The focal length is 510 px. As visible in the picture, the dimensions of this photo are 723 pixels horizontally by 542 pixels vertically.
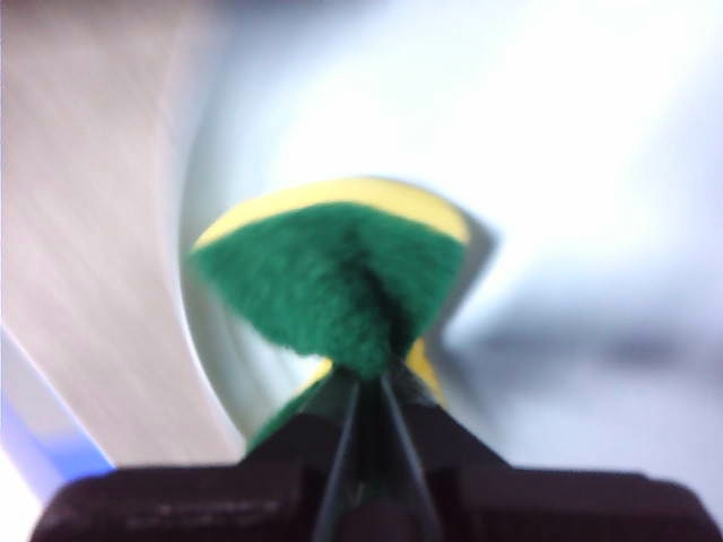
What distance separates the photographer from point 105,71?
26.0cm

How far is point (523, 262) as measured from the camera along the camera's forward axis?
0.653ft

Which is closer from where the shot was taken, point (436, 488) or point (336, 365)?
point (436, 488)

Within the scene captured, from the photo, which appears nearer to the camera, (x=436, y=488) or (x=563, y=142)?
(x=436, y=488)

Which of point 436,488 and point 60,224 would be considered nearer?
point 436,488

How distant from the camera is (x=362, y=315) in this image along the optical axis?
14.2cm

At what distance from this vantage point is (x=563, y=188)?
0.185 metres

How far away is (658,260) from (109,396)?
260 mm

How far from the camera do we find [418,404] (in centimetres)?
10.2

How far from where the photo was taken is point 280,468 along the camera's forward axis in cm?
5.9

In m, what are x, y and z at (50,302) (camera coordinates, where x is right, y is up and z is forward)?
(-0.174, -0.018, 0.278)

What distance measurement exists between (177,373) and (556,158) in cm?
19.9

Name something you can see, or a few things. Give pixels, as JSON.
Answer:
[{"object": "cloth", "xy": [327, 282]}]

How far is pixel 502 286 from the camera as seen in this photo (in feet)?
0.666

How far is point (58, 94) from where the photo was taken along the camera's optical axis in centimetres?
27.9

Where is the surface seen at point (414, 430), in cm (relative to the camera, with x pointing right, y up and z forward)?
(0.8, -2.9, 9.1)

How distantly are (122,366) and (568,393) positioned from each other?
8.43 inches

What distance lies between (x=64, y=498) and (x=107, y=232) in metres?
0.247
